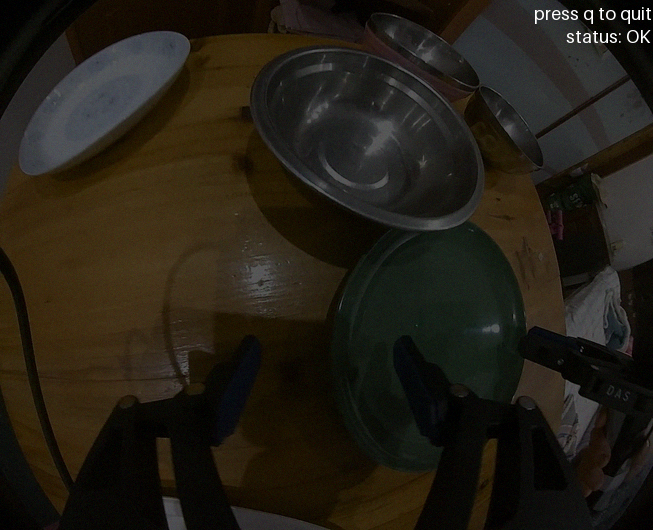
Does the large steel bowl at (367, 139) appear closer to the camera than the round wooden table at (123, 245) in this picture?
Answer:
No
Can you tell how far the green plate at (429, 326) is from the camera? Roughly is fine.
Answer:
152mm
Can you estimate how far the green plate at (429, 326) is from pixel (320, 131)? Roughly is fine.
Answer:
149mm
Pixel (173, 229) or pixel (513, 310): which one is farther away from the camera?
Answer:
Pixel (513, 310)
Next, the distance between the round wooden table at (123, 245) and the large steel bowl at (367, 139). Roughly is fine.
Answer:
181mm
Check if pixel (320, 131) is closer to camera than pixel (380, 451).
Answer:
No
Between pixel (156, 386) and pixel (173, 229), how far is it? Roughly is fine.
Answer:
91mm
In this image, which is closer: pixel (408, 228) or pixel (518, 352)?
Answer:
Pixel (408, 228)
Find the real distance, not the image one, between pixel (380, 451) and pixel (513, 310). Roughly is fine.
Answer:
154mm
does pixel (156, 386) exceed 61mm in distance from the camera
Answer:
Yes
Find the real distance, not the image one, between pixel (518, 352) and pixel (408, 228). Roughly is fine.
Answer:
161mm
